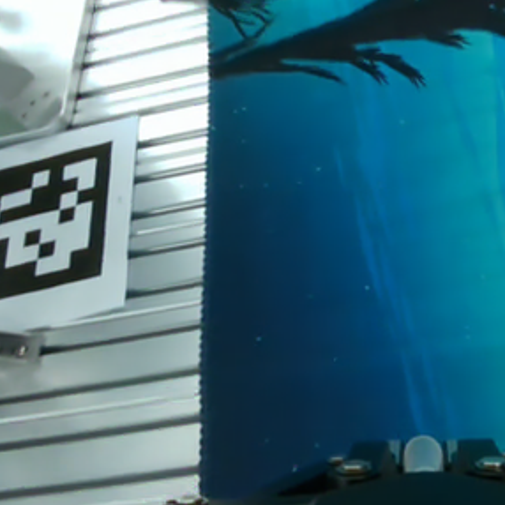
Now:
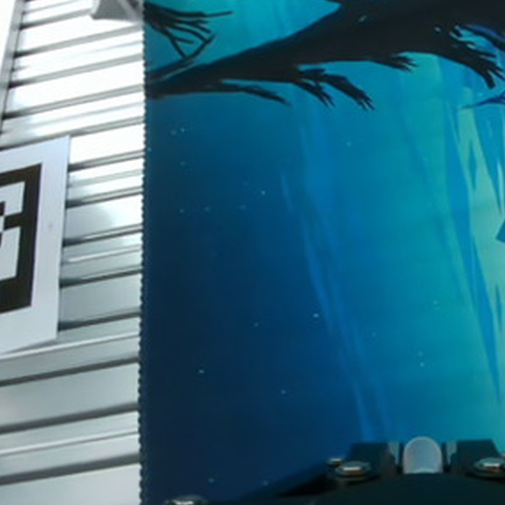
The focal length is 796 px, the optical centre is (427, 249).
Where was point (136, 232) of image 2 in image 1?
[200, 206]
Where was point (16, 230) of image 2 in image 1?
[88, 204]
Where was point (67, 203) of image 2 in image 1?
[137, 179]
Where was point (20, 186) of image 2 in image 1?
[92, 162]
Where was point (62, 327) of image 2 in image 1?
[130, 295]
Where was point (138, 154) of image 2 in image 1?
[203, 132]
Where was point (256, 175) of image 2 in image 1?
[313, 152]
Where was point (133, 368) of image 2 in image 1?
[195, 334]
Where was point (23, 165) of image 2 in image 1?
[95, 142]
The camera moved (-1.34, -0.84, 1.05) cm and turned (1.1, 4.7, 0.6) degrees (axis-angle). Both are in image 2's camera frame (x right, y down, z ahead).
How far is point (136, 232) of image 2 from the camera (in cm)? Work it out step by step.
In image 1: (200, 206)
Lens distortion: small
With the camera's turn undone = (200, 206) rotated by (-1.1, -4.7, -0.6) degrees = (127, 223)
Shift in x = 127 - 136 = -9 px, too small to triangulate
Estimated depth ≈ 68.9 cm
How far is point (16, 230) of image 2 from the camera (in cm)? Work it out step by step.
In image 1: (88, 204)
Lens distortion: small
With the camera's turn undone = (88, 204) rotated by (-1.1, -4.7, -0.6) degrees = (8, 222)
Shift in x = 8 - 16 = -8 px, too small to triangulate
Estimated depth ≈ 71.2 cm
